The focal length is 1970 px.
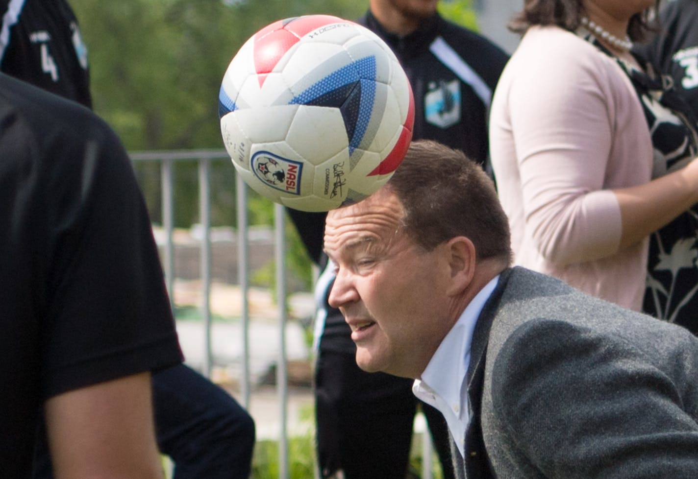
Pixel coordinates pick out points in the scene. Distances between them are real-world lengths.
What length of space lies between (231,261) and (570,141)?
19.1 m

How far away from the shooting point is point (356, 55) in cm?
428

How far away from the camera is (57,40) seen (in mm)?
5906

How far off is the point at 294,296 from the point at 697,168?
1187 cm

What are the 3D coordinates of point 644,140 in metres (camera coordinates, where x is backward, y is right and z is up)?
(-5.72, 0.86, 0.29)

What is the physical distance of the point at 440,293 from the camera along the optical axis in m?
4.73

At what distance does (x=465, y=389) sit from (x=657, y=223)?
4.66 ft

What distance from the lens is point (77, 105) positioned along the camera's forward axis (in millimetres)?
2785

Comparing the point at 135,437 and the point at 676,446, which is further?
the point at 676,446

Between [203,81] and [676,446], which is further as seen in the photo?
[203,81]

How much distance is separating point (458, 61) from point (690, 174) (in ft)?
4.57

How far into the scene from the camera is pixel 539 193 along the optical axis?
5582 mm

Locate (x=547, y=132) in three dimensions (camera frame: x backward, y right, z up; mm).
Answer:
(-5523, 557, 300)

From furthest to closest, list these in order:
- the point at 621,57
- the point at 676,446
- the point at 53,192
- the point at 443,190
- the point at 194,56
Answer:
1. the point at 194,56
2. the point at 621,57
3. the point at 443,190
4. the point at 676,446
5. the point at 53,192

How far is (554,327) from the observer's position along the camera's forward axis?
3.73 metres

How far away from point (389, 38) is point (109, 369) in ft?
14.4

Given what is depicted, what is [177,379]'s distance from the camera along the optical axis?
610 centimetres

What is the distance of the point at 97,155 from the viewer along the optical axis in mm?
2645

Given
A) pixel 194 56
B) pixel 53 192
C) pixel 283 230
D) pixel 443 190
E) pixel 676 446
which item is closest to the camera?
pixel 53 192

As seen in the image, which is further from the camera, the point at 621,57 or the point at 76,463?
the point at 621,57

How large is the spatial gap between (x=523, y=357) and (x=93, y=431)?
1.32m

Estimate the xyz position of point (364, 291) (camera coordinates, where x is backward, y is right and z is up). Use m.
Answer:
(-4.84, 0.04, -0.13)

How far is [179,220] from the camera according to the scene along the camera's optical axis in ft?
163
